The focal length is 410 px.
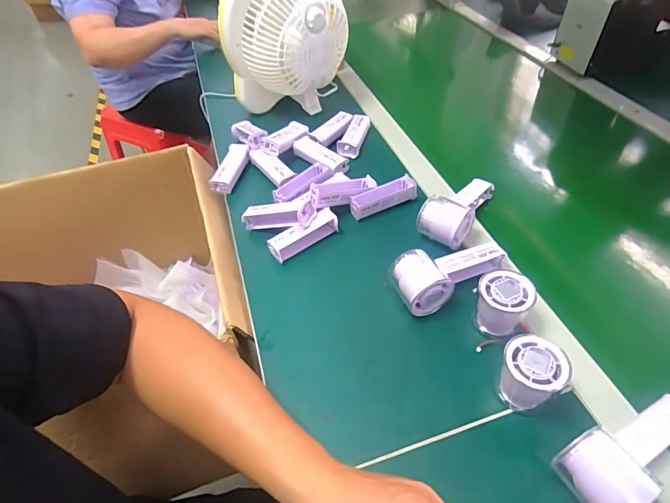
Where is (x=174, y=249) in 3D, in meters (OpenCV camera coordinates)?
(-0.328, -0.004, 0.840)

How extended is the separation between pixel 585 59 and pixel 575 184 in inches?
14.81

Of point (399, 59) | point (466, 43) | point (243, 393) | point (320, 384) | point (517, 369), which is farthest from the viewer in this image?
point (399, 59)

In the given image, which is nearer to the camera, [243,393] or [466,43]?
[243,393]

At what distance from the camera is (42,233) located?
0.719m

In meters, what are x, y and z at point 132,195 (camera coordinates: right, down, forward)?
(-0.370, -0.103, 0.754)

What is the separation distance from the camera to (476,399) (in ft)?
1.381

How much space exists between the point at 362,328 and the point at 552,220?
103.0cm

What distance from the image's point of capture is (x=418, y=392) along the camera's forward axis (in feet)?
1.443

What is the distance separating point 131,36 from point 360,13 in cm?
71.8

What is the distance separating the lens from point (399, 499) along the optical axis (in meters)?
0.278

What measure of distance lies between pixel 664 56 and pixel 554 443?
93.8cm

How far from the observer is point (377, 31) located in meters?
1.408

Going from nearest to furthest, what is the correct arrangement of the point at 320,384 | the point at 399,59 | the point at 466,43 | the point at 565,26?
the point at 320,384 < the point at 565,26 < the point at 466,43 < the point at 399,59

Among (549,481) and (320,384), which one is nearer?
(549,481)

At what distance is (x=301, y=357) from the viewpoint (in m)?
0.482

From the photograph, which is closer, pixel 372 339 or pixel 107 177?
pixel 372 339

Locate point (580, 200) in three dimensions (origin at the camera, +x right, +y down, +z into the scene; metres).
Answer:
(0.691, -0.144, 1.163)

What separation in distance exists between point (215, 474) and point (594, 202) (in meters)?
1.136

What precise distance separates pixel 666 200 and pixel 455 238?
80.4cm

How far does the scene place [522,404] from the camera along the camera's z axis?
40.6 cm

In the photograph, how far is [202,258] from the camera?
88.2 centimetres

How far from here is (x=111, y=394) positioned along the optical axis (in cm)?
44.8
